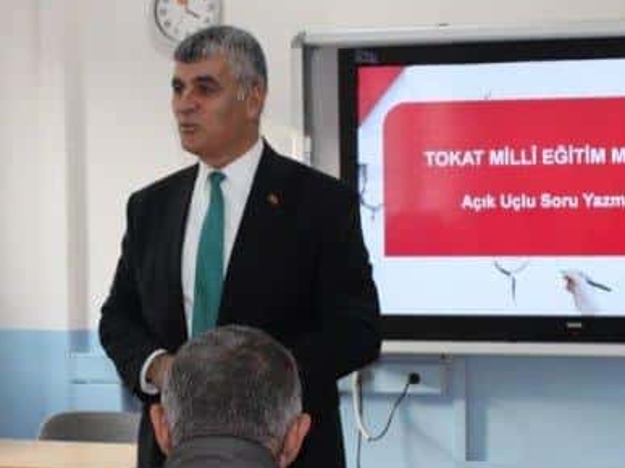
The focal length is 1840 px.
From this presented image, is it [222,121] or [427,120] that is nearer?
[222,121]

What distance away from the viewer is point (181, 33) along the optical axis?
683 centimetres

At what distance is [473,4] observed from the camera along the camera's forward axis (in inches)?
257

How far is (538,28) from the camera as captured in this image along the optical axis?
6.12 metres

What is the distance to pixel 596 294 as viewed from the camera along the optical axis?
20.3 feet

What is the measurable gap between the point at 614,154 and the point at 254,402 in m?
4.02

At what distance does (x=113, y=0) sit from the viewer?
22.7ft

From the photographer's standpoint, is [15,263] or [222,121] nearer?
[222,121]

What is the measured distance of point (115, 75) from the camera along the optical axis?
22.8 feet

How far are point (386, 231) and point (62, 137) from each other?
53.7 inches

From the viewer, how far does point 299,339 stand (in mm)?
3353

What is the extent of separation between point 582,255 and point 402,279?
607 millimetres

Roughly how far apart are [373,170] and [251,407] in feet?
13.3

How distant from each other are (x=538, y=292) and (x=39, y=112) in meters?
2.06

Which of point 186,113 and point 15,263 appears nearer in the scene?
point 186,113

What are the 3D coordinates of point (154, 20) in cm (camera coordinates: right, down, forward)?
(-59, -80, 686)

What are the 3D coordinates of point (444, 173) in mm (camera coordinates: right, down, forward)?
(450, -207, 6337)

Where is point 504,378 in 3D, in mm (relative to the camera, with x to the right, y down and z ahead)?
(663, 501, 6455)

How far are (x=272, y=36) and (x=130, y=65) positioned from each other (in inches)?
22.8

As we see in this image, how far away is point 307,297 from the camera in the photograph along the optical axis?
3.42 m

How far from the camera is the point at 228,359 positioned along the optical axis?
2.41 m
